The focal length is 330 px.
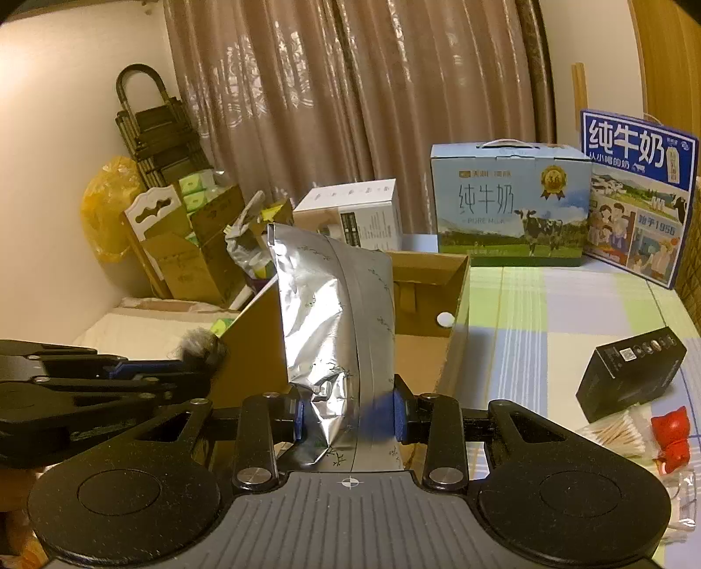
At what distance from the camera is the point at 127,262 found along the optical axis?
1360 mm

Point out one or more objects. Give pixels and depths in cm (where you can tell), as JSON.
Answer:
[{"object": "red figurine", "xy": [670, 437]}, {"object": "small black box", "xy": [631, 376]}, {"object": "crinkled silver foil pouch", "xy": [333, 315], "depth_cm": 12.1}, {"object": "checked tablecloth", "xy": [547, 306], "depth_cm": 43.2}]

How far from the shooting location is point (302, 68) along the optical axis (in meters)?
1.214

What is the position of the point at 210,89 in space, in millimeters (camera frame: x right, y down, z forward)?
(-778, -1186, 1411)

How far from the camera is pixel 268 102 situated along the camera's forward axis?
4.483 feet

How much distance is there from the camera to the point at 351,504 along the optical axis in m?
0.050

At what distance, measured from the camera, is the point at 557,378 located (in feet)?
1.082

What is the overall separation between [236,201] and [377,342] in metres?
1.332

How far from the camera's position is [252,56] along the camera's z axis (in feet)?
3.955

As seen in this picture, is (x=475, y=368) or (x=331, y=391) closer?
(x=331, y=391)

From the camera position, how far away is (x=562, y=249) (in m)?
0.478

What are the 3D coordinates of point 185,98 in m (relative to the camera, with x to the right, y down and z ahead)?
(-0.997, -1.234, 1.494)

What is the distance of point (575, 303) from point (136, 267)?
176.2 cm

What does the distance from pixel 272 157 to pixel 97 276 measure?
108.6 centimetres

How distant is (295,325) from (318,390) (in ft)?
0.087

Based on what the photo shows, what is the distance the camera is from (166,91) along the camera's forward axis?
1.419 meters

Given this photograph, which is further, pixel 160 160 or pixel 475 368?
pixel 160 160

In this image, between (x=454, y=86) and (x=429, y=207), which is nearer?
(x=454, y=86)
